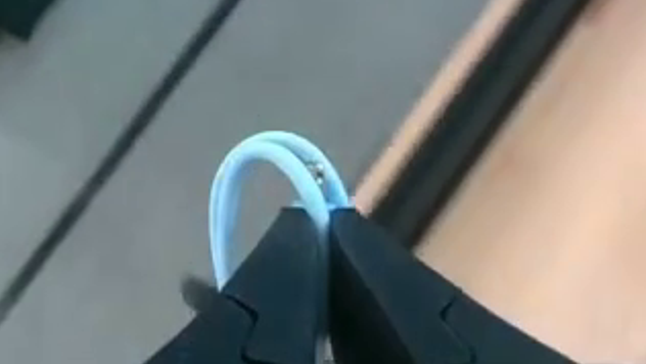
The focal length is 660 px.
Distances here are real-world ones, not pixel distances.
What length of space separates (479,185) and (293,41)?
4.857 feet

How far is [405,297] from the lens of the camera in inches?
3.00

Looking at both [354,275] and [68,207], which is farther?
[68,207]

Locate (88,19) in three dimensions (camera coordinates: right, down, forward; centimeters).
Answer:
(-86.5, -59.9, 233.6)

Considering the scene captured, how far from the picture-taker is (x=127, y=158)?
1880 millimetres

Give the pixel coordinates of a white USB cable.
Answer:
(258, 172)

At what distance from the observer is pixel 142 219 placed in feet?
5.717

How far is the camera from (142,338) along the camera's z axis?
1.563m

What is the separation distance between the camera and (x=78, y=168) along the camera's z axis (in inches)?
78.20

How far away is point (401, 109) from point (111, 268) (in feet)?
2.837

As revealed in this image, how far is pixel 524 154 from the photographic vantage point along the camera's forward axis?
0.974ft

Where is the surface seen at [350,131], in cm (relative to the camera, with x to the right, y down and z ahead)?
(5.8, -11.5, 150.9)

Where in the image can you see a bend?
(309, 189)

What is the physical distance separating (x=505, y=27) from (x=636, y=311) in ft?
0.445

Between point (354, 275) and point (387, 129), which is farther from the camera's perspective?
point (387, 129)

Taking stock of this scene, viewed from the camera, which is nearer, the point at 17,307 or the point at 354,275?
the point at 354,275

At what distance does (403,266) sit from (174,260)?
158.6 centimetres

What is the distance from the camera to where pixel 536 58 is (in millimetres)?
309

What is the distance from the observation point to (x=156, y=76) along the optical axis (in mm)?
1979
